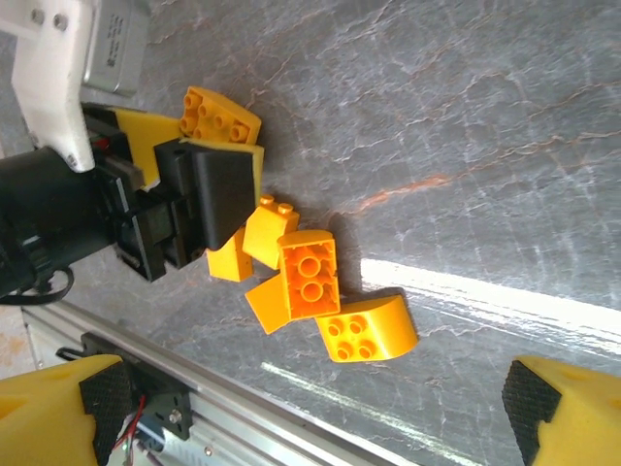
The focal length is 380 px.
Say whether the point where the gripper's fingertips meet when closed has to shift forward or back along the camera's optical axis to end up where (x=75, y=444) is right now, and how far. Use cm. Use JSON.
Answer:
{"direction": "back", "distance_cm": 1.9}

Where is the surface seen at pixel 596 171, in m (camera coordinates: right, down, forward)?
(0.120, -0.025, 0.159)

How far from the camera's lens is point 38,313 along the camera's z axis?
58.1 centimetres

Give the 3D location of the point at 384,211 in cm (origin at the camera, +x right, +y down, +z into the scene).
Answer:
(4.0, -1.1, 21.8)

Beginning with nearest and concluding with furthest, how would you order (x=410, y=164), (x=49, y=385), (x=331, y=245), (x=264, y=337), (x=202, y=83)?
(x=49, y=385) → (x=410, y=164) → (x=331, y=245) → (x=202, y=83) → (x=264, y=337)

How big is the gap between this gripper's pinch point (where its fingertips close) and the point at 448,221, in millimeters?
133

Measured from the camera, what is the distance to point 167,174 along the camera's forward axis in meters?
0.183

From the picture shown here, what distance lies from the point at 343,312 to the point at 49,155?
0.173 metres

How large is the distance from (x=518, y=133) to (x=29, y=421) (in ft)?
0.634

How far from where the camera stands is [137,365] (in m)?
0.418

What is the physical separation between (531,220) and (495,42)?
0.272 ft

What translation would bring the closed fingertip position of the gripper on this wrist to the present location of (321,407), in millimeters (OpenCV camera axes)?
(5, 100, 196)

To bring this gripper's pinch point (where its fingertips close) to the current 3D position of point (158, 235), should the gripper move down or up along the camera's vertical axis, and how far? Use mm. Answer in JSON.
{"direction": "up", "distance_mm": 33}

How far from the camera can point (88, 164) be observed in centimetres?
16.7

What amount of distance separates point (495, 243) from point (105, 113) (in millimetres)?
229

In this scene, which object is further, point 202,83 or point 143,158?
point 202,83

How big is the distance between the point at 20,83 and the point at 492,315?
25.1 cm

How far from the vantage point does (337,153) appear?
0.738 ft

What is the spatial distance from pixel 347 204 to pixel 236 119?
0.087 m

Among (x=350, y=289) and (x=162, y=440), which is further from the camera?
(x=162, y=440)

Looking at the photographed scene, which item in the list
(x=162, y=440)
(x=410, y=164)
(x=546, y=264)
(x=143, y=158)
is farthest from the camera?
(x=162, y=440)

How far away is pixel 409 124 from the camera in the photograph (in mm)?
197

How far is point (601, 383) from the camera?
0.242 feet

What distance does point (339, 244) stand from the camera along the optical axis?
241 millimetres

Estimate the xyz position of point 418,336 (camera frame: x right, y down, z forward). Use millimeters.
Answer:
(62, 64, 227)

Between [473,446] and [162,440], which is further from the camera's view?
[162,440]

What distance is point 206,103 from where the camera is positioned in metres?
0.242
